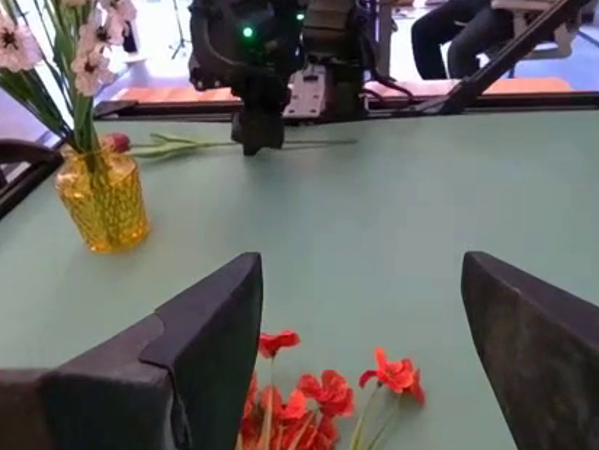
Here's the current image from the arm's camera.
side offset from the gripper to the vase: 207 millimeters left
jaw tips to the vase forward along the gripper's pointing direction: 298 millimeters
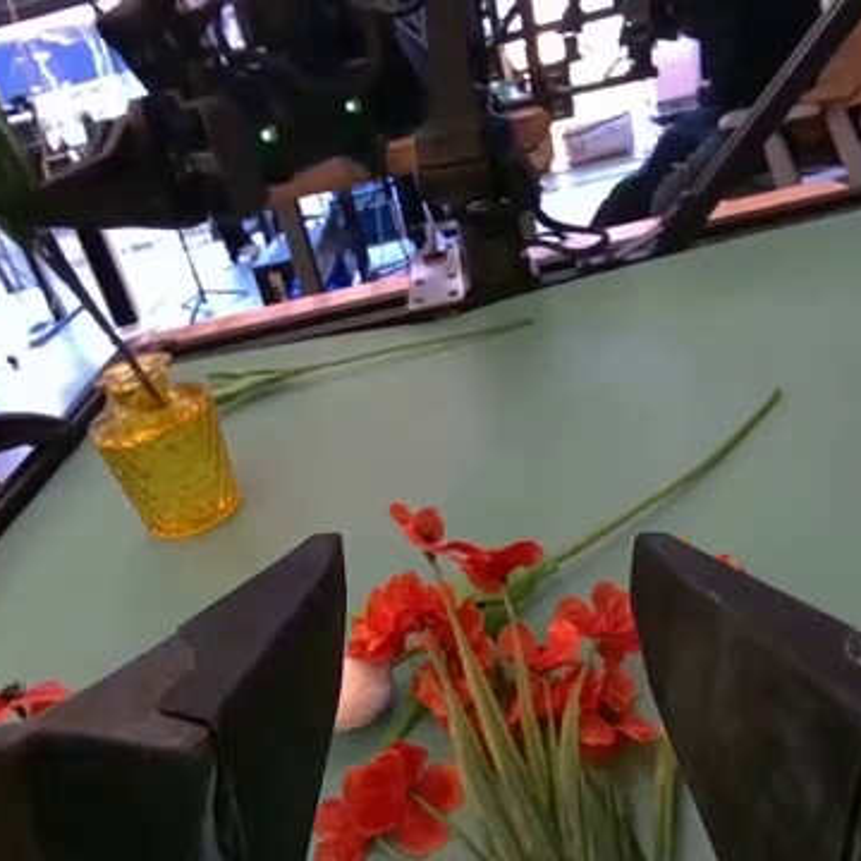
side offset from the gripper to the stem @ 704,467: 135 millimeters right
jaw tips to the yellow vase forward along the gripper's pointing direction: 311 millimeters
